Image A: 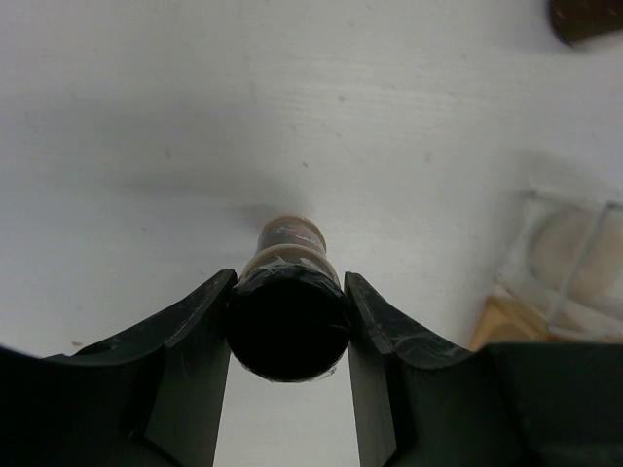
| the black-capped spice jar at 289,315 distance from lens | 11.7 cm |
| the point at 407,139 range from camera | 24.7 cm |
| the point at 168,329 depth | 8.7 cm |
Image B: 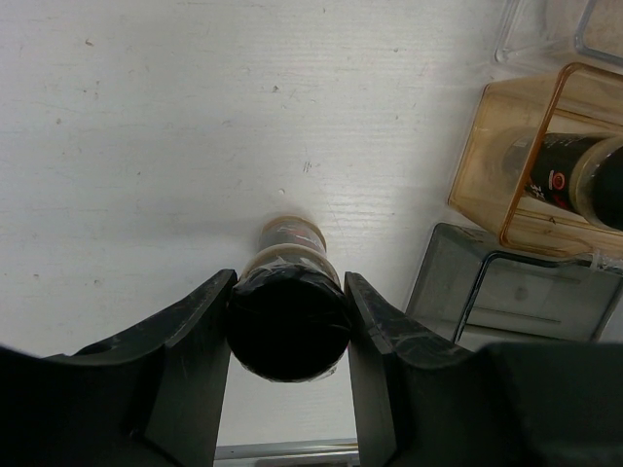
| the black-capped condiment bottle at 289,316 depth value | 13.2 cm |
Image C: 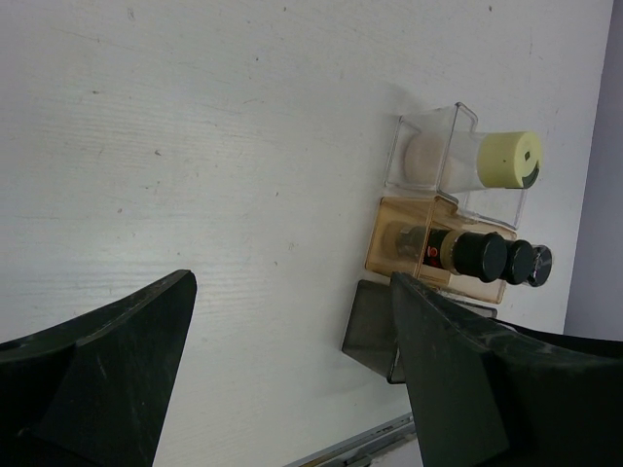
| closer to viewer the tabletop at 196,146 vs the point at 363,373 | The tabletop at 196,146 |
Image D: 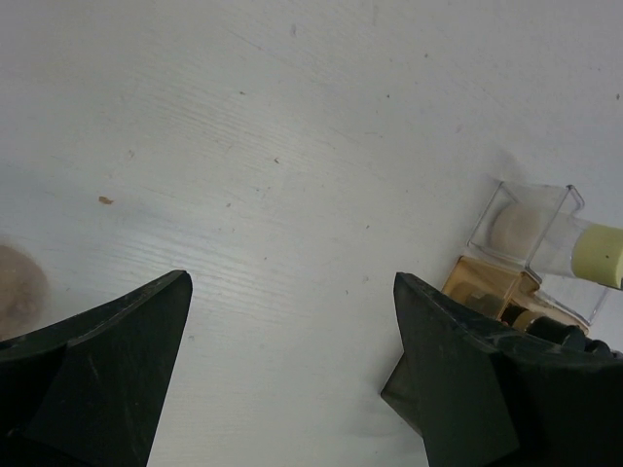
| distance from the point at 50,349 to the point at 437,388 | 9.2 cm |
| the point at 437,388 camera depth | 10.2 cm |
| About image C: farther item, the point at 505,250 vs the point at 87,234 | The point at 505,250 |
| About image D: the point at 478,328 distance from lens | 8.8 cm |
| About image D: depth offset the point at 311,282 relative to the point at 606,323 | -26.7 cm |
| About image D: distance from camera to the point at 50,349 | 7.3 cm |
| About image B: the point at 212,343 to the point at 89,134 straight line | 15.4 cm |
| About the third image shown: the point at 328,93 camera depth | 31.7 cm |
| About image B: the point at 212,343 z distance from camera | 10.8 cm |
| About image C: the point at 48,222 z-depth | 21.3 cm |
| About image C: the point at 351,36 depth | 32.4 cm |
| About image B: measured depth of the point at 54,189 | 20.9 cm |
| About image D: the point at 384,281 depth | 32.7 cm |
